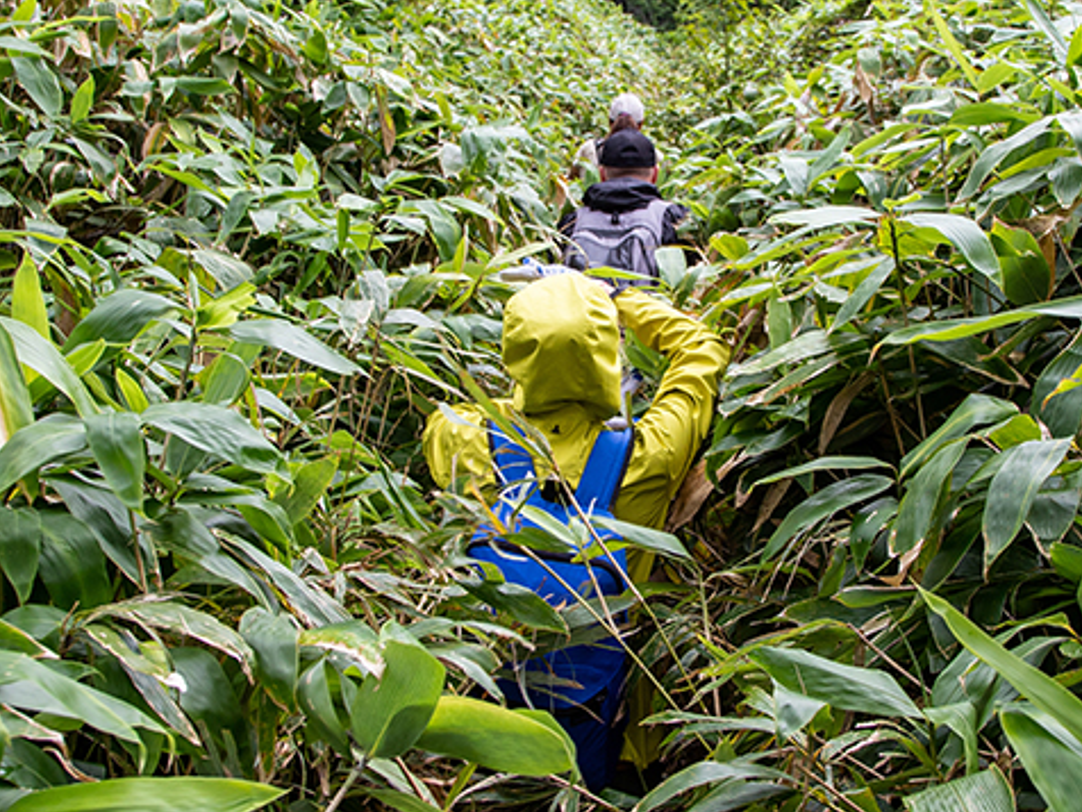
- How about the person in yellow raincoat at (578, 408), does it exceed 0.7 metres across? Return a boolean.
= false
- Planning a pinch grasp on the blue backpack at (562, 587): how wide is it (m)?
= 0.24
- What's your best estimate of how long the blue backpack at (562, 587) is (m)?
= 0.53
